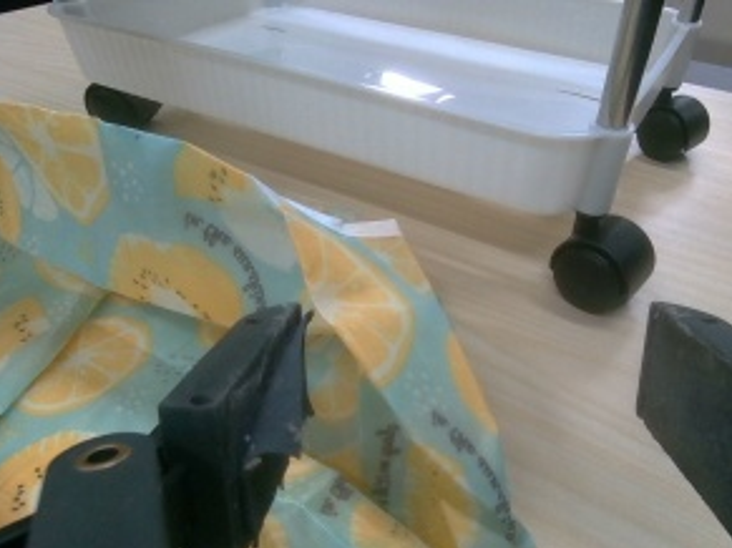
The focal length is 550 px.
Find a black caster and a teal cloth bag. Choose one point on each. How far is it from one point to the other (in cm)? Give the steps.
Black caster: pixel (602, 265), depth ~ 21.7 cm
Teal cloth bag: pixel (81, 312), depth ~ 21.4 cm
Difference across the image ~ 20.6 cm
Depth difference = 21.7 - 21.4 = 0.3 cm
Total distance = sqrt(difference across the image**2 + depth difference**2) = sqrt(20.6**2 + 0.3**2) = 20.6 cm
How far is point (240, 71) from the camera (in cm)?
25.2
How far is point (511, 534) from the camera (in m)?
0.123
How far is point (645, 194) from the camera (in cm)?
30.8
